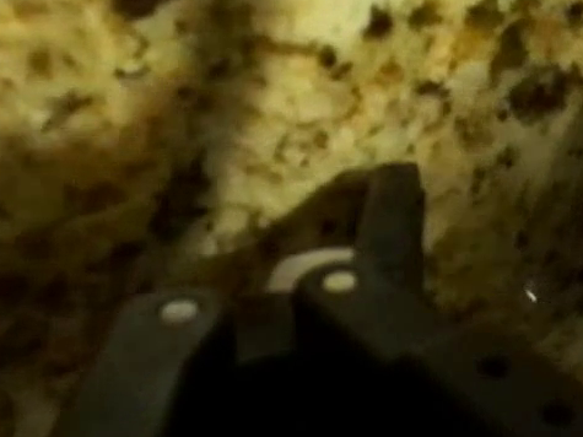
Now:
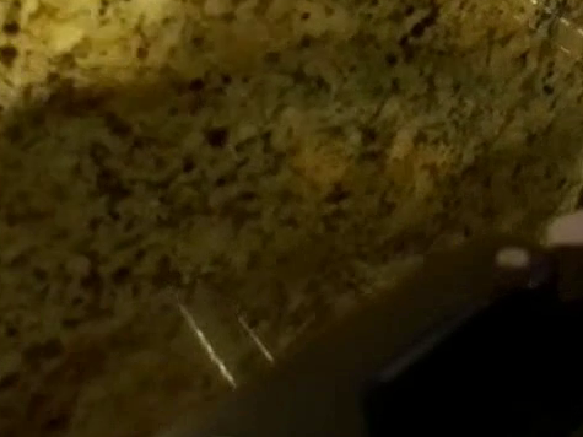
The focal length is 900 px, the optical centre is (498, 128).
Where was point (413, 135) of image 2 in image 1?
out of view
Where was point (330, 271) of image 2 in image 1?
out of view
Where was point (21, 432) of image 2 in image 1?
out of view
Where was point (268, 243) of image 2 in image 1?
out of view
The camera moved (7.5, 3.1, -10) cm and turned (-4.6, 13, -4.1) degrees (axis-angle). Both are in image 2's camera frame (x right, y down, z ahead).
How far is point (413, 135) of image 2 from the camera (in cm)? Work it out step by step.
Same point in image 1: out of view, so can't triangulate
Estimated depth ~ 40.4 cm
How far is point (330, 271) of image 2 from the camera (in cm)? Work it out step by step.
Same point in image 1: out of view, so can't triangulate
Estimated depth ~ 41.3 cm
